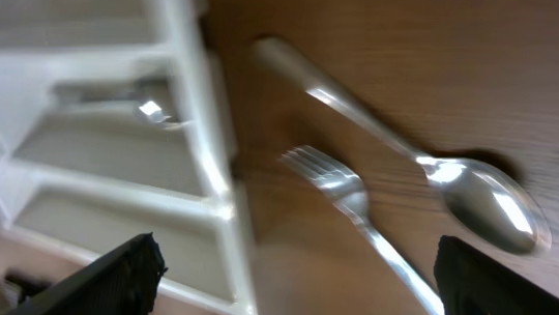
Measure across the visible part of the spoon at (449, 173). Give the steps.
True size: about 20.7 cm
Opposite edges: (267, 36), (548, 247)
Size in pixels = sqrt((548 - 267)^2 + (247 - 36)^2) = 351 px
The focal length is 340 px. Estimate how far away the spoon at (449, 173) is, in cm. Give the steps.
Distance from the camera = focal length * true size / size in pixels = 340 * 20.7 / 351 = 20.1 cm
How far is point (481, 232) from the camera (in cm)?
20.2
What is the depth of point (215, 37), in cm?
22.1
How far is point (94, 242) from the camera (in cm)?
34.6
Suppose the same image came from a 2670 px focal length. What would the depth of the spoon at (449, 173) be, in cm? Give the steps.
Distance from the camera = focal length * true size / size in pixels = 2670 * 20.7 / 351 = 157.5 cm
